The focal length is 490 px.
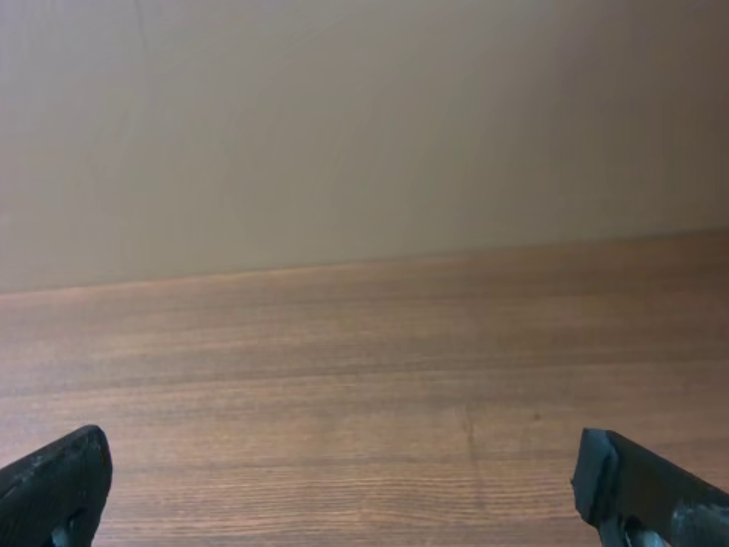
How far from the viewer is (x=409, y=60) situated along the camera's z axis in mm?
531

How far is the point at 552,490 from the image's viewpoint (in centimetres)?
30.1

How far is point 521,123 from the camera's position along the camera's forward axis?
1.850 ft

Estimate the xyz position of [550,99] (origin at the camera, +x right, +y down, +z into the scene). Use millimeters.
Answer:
(207, -194, 552)

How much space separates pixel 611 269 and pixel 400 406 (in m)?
0.318

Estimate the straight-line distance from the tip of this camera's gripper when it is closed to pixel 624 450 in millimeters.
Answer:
48

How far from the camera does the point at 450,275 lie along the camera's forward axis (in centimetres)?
57.1

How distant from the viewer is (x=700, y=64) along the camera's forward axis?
1.767 ft

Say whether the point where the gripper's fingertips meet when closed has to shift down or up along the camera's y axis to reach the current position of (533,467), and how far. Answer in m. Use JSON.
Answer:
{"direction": "down", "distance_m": 0.089}

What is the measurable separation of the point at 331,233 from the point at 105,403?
1.045ft

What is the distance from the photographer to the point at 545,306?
1.617ft

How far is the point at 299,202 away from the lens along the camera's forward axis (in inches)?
23.67

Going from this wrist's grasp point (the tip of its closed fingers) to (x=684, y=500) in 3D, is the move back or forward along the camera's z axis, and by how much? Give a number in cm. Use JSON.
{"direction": "back", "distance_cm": 2.6}

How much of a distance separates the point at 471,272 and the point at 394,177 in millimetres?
145

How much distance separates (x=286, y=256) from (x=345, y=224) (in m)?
0.088

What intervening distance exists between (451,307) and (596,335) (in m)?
0.135

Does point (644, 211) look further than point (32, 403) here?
Yes

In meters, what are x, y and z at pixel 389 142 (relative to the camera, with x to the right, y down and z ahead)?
(0.029, -0.152, 0.571)

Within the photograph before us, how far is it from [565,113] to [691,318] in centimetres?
25.6

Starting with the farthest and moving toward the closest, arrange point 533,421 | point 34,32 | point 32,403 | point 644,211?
point 644,211 > point 34,32 > point 32,403 > point 533,421

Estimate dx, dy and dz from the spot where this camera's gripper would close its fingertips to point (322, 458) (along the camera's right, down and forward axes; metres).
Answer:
(-0.026, 0.093, 0.245)

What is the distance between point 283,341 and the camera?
1.567ft

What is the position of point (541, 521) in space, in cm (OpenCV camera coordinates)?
(10.1, 14.2, 28.3)

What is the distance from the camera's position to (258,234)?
619 millimetres

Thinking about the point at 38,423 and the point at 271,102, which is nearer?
the point at 38,423

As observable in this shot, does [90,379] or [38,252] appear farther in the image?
[38,252]

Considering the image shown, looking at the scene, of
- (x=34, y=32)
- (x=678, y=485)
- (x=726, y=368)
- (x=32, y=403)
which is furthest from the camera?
(x=34, y=32)
